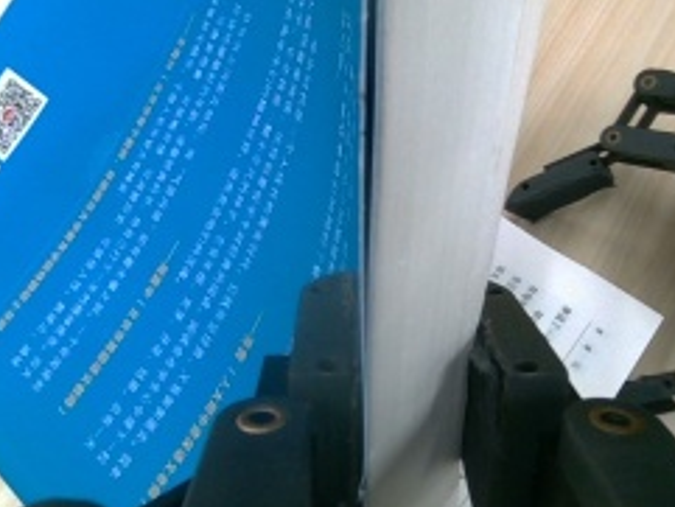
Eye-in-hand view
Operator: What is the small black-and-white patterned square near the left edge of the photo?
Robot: A QR code
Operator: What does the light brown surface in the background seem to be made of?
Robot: Wood or wood-look laminate
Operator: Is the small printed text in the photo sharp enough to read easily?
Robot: No, the image is low-resolution and blurry, so the small text is hard to read.
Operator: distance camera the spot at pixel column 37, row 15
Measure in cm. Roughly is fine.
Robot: approximately 28 cm
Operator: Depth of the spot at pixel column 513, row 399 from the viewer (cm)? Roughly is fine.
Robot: approximately 7 cm
